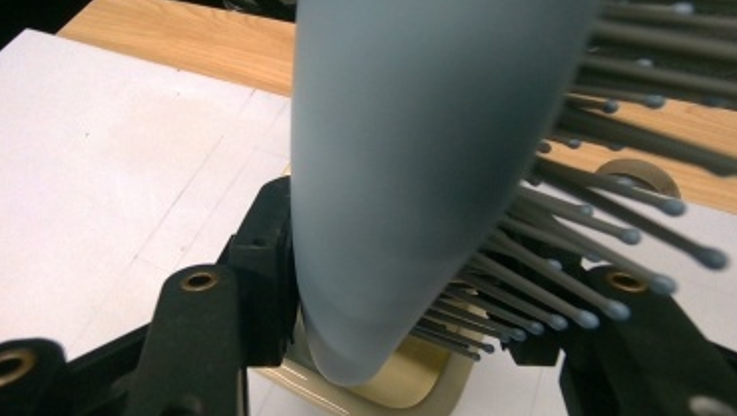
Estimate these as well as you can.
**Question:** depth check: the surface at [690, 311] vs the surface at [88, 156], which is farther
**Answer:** the surface at [88, 156]

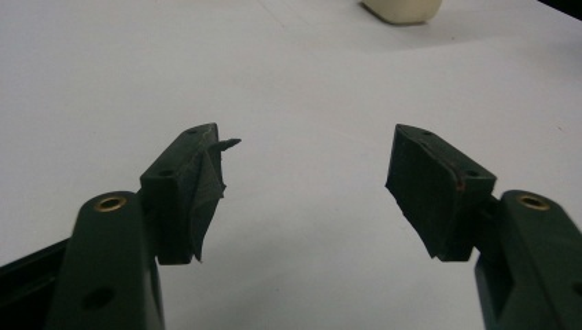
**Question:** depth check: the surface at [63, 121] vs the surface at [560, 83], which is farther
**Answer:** the surface at [560, 83]

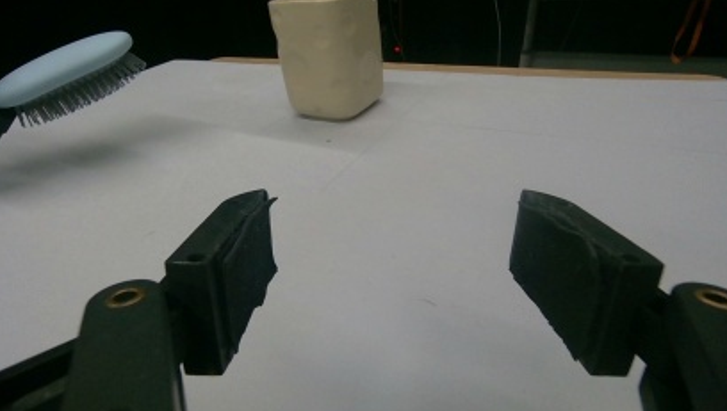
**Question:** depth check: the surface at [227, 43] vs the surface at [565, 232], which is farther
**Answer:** the surface at [227, 43]

